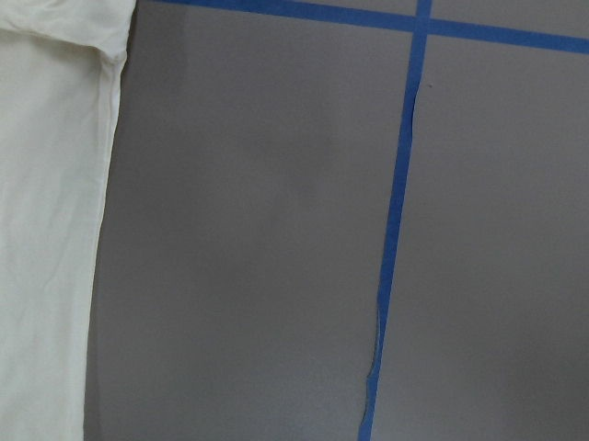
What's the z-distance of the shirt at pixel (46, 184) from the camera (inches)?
It's roughly 10.9 inches from the lens.
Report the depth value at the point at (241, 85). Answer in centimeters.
28.1 centimeters, roughly.
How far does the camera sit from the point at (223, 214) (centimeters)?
The camera is 29.4 centimeters from the point at (223, 214).
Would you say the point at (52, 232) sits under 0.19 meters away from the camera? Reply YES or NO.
NO
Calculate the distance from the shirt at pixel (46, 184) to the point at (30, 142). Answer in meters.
Somewhere around 0.028 meters.
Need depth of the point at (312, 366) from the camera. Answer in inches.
Roughly 12.5 inches from the viewpoint.
